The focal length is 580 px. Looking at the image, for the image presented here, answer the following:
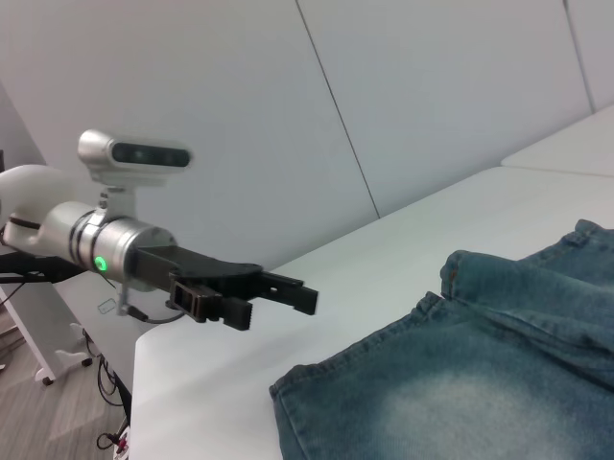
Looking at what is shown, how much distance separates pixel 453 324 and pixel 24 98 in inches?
23.82

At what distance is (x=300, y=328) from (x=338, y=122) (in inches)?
14.09

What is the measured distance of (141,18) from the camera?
0.76 m

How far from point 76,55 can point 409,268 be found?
0.50 meters

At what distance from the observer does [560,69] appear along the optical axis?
922 millimetres

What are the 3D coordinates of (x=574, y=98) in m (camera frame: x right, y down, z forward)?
(0.419, -0.214, 0.939)

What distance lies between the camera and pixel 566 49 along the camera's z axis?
3.006ft

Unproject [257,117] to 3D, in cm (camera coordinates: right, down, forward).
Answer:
(-7.8, -16.4, 82.9)

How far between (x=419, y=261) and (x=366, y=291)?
75 mm

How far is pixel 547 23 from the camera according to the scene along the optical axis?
0.90 meters

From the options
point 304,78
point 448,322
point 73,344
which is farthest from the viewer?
point 73,344

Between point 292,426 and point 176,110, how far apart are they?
0.50 m

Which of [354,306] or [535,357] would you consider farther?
[354,306]

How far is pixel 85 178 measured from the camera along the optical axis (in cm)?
79.0

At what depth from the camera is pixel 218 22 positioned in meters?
0.79

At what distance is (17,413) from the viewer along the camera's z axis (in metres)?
2.60

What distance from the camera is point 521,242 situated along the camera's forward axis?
0.61 m

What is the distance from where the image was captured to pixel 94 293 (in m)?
1.53

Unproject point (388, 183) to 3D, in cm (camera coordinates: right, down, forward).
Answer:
(11.8, -7.5, 90.1)

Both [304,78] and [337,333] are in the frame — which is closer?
[337,333]

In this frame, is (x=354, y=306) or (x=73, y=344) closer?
(x=354, y=306)

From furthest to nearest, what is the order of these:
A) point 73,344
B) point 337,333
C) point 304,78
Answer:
point 73,344
point 304,78
point 337,333

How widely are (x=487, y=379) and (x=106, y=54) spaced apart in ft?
2.05
